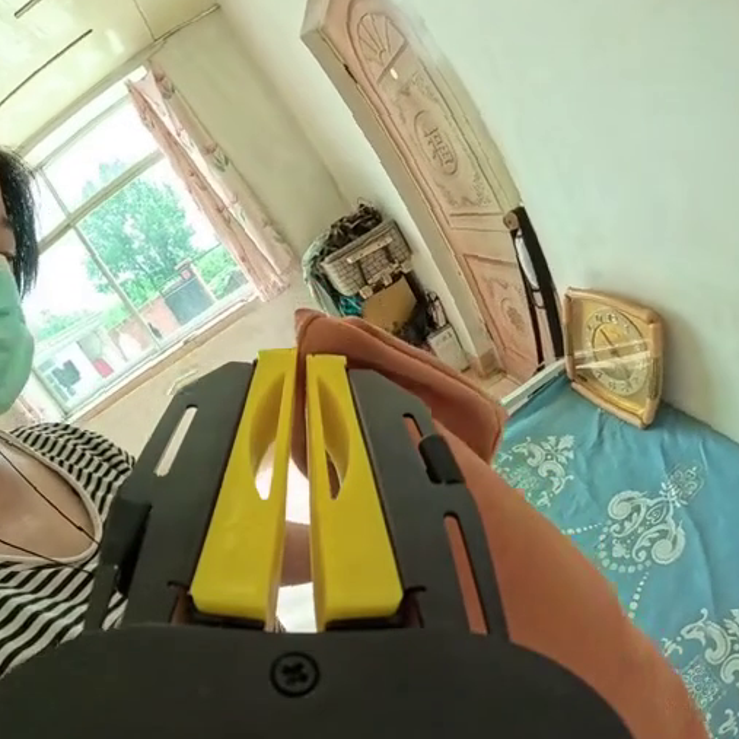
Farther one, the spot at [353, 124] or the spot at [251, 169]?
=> the spot at [251, 169]
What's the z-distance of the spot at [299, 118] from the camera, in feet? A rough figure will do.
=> 9 ft
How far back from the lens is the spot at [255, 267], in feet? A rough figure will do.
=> 10 ft
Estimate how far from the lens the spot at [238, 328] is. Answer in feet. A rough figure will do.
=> 11 ft
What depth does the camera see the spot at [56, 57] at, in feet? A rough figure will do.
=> 6 ft
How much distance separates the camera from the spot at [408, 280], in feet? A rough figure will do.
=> 10 ft
